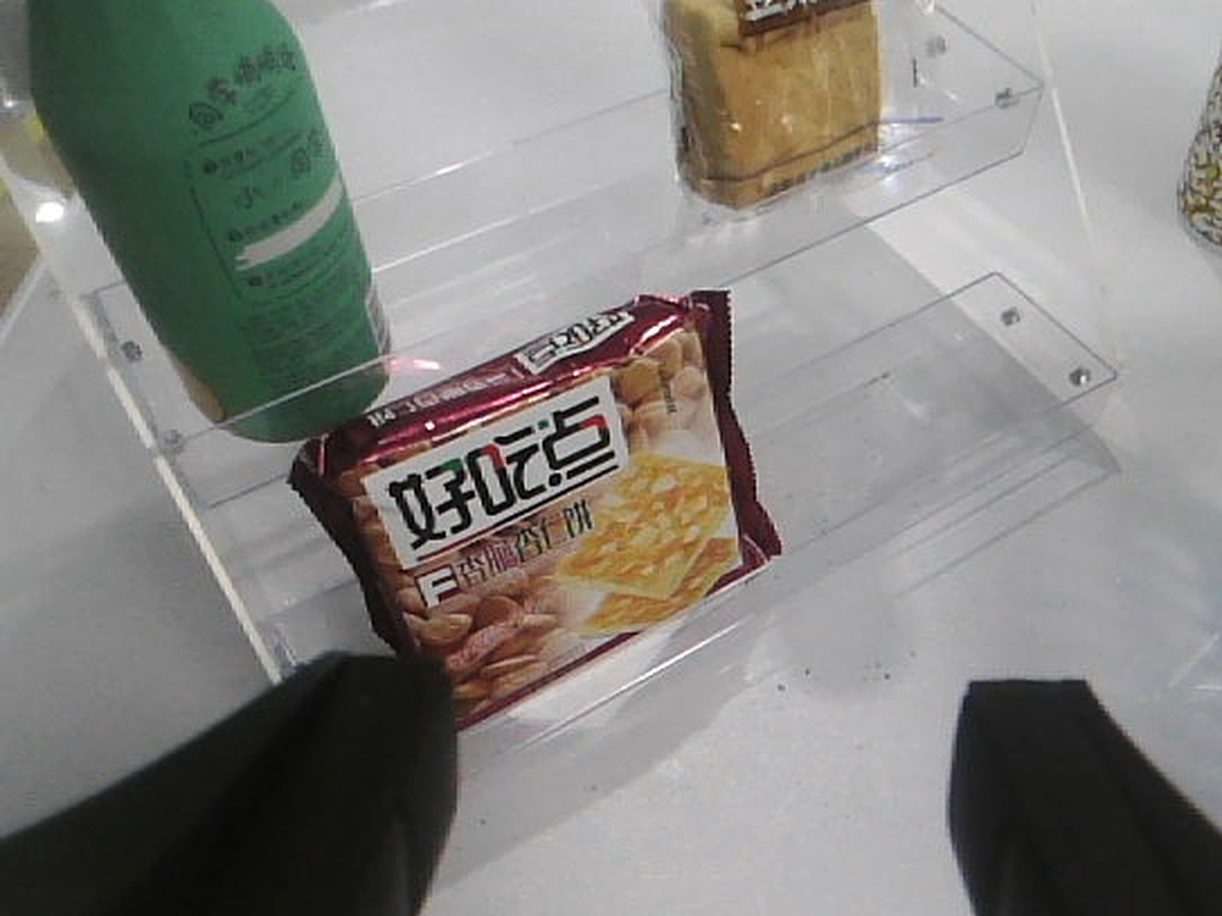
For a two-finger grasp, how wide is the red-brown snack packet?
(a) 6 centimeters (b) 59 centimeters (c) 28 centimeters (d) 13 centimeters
(d)
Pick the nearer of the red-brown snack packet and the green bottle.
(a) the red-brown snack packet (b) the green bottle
(b)
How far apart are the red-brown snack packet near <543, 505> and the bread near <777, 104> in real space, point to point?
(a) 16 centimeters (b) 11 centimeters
(a)
